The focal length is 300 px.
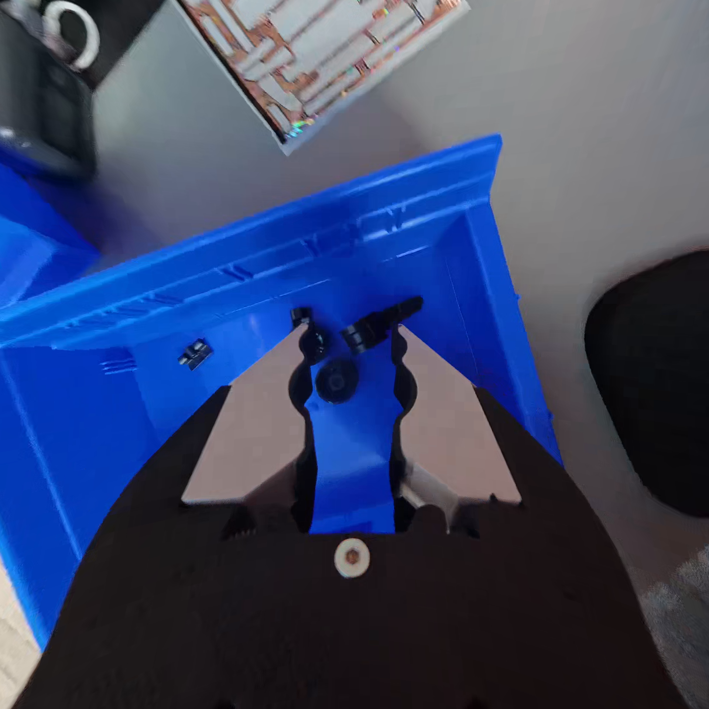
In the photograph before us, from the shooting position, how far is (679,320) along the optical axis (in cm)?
19.9

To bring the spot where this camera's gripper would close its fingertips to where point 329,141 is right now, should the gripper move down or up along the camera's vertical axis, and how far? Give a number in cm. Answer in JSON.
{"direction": "up", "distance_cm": 14.4}

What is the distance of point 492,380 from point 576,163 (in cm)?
16.6

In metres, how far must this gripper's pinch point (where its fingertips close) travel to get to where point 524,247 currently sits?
0.155

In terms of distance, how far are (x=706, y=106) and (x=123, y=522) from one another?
1.241 ft

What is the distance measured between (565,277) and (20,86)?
1.223ft

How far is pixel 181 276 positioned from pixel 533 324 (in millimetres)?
234

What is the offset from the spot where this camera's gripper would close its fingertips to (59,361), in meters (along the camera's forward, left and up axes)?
(0.040, 0.191, -0.019)

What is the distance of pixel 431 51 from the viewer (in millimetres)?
211

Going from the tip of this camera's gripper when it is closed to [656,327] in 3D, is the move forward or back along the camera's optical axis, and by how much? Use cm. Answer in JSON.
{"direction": "forward", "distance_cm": 4.9}

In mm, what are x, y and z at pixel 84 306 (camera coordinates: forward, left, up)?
(151, 137, 24)

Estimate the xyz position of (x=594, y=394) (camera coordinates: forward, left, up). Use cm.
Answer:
(22.5, -18.1, -3.1)

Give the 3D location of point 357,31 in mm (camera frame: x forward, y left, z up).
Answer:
(212, -2, 230)

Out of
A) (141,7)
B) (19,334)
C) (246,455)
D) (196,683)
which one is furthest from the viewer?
(141,7)

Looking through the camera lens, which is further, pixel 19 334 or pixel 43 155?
pixel 43 155

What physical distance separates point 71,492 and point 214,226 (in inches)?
7.83

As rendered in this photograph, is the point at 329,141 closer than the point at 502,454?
No

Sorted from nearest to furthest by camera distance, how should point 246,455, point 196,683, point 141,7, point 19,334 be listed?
1. point 196,683
2. point 246,455
3. point 19,334
4. point 141,7

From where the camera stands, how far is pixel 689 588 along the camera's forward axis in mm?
231

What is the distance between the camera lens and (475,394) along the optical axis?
0.300ft

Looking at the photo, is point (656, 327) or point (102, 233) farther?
point (102, 233)

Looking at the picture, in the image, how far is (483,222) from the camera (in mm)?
170

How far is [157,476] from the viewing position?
6.7 cm

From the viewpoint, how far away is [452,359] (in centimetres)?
22.5

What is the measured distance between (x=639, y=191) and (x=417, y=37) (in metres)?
0.191

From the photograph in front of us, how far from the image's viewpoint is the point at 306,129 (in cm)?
21.8

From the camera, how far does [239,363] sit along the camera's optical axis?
23.6 cm
